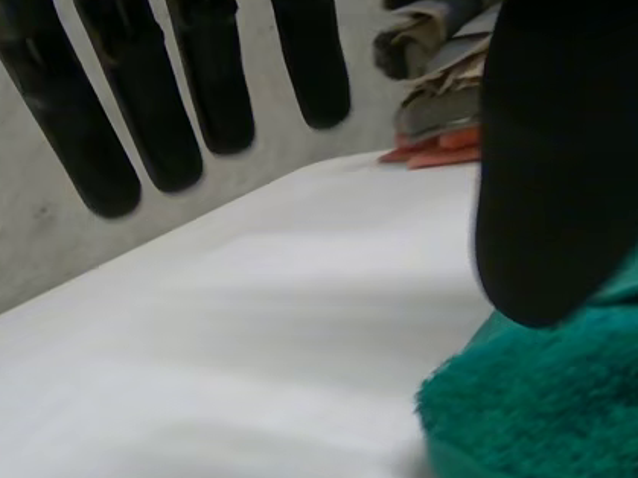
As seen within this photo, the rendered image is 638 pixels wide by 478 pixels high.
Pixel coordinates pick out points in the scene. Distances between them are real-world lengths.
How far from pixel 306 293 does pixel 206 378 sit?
0.10 metres

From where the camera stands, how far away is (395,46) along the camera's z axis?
639 millimetres

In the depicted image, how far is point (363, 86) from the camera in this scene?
1.05m

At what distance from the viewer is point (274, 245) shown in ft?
1.64

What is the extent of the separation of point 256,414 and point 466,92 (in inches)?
16.53

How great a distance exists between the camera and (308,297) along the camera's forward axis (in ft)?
1.19

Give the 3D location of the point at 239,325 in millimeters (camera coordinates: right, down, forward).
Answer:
(-47, 51, 350)

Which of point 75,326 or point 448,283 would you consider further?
point 75,326

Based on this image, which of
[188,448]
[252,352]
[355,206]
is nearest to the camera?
[188,448]

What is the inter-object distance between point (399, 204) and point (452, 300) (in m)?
0.21

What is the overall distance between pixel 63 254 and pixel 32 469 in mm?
397

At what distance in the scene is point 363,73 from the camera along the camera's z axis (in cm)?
105.4

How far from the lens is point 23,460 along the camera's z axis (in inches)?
10.31

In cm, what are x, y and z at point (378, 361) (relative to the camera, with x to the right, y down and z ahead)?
(2.6, 5.5, 26.7)

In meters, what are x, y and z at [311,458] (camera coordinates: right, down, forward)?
(-0.003, 0.079, 0.212)

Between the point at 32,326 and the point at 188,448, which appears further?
the point at 32,326

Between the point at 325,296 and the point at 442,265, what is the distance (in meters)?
0.07

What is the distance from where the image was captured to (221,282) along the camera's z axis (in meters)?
0.44

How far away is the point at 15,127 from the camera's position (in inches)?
22.89

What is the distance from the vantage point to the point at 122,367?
336 mm

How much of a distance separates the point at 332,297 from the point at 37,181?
39.2 cm

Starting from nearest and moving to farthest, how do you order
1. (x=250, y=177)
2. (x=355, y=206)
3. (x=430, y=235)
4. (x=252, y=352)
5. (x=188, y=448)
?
(x=188, y=448) < (x=252, y=352) < (x=430, y=235) < (x=355, y=206) < (x=250, y=177)

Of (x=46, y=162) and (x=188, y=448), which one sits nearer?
(x=188, y=448)
